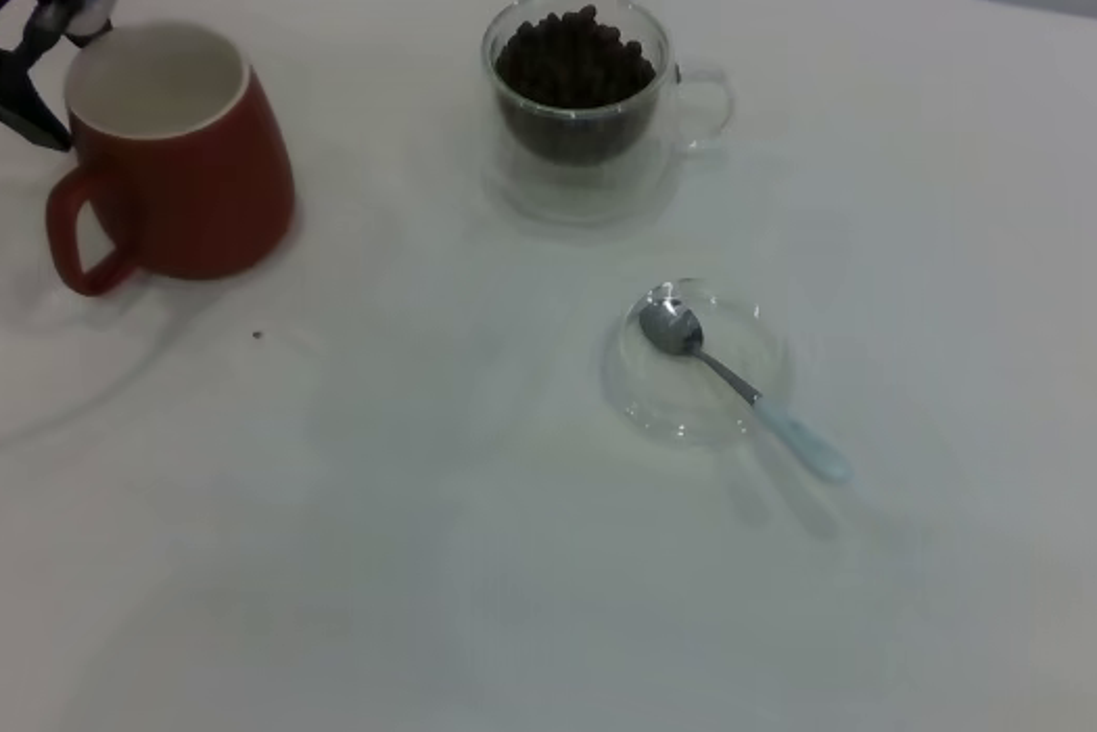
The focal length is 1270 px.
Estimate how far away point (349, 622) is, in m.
0.51
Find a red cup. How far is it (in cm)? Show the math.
Position in the image: (168, 155)
Endpoints: (77, 164), (282, 138)
Apparent span = √((282 - 77)² + (164 - 138)²) = 207 px
Real span ≈ 8.7 cm
Depth = focal length · real span / apparent span = 1270 · 8.7 / 207 = 53.4 cm
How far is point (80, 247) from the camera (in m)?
0.61
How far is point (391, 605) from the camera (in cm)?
51.6
